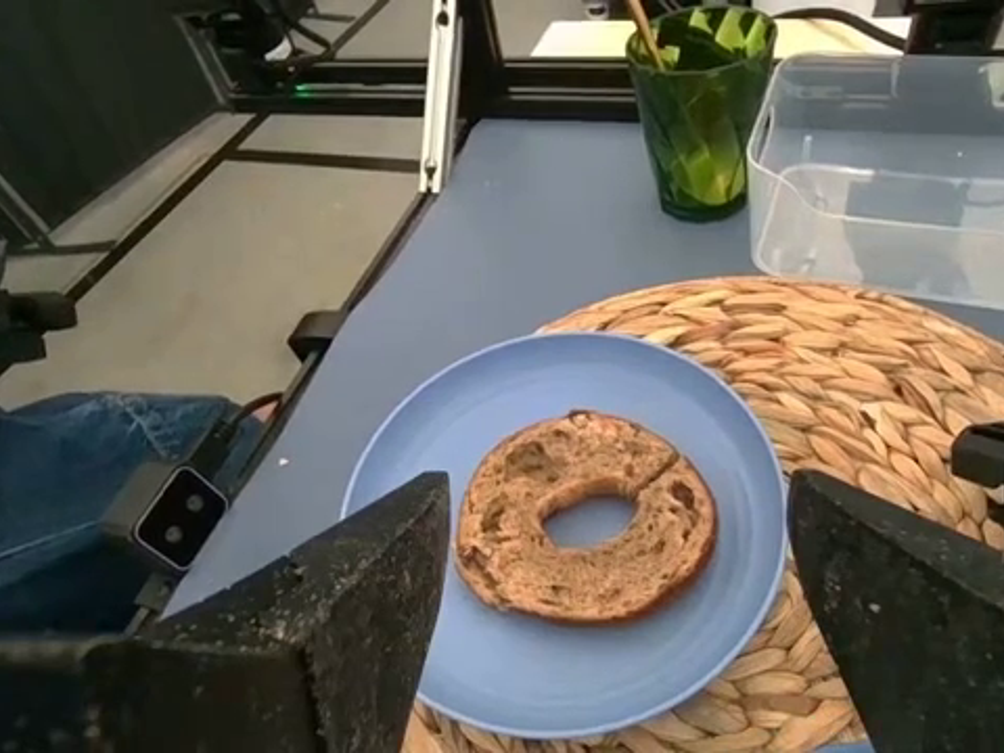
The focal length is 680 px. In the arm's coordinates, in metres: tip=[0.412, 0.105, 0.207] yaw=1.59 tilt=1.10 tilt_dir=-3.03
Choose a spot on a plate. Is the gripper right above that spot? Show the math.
Plate: at (419, 438)
Where the gripper would land: below the image
Error right in the image ≈ -0.107 m
Error up in the image ≈ 0.147 m
Image right, in the arm's axes = (cos(yaw), sin(yaw)) = (cos(1.59), sin(1.59)) = (-0.019, 1.000)
Image up, in the arm's axes = (-sin(yaw), cos(yaw)) = (-1.000, -0.019)
Move = error right · image right + error up · image up = -0.107 · (-0.019, 1.000) + 0.147 · (-1.000, -0.019) = (-0.145, -0.110) m
Goal = tip + move = (0.412, 0.105) + (-0.145, -0.110) = (0.267, -0.005) m
Length of the move = √((-0.145)² + (-0.110)²) = 0.182 m
Lined up (within 0.02 m)? 0.182 ≥ 0.02, so no
